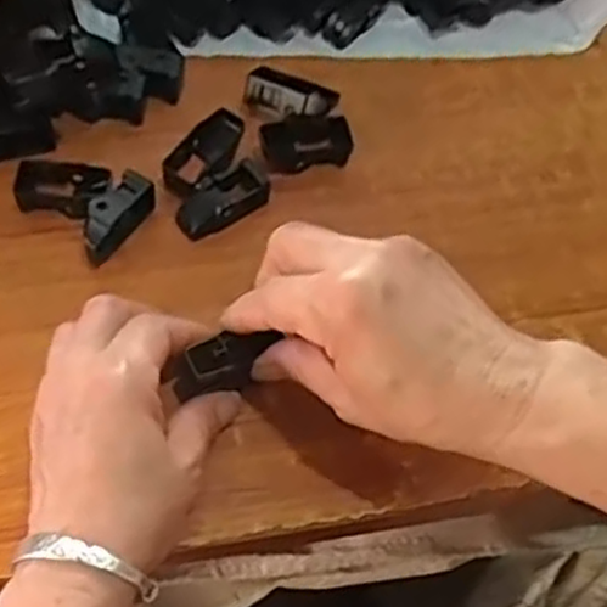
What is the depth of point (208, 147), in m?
0.46
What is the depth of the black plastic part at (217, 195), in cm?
46.4
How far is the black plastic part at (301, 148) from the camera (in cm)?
47.8
